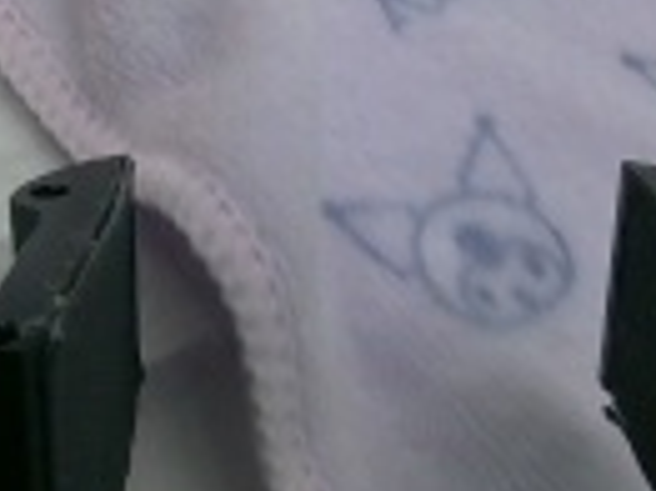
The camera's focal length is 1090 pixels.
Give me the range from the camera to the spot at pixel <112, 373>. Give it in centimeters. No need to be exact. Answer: It's about 8 cm away.
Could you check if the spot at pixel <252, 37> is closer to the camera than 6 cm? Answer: No.
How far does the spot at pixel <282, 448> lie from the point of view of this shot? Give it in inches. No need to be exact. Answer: I'd say 4 in.
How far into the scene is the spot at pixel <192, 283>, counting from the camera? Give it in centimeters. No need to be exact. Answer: The depth is 10 cm.
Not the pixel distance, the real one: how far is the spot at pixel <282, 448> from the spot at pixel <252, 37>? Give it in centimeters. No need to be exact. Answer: roughly 4 cm
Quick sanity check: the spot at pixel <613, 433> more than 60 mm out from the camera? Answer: Yes.
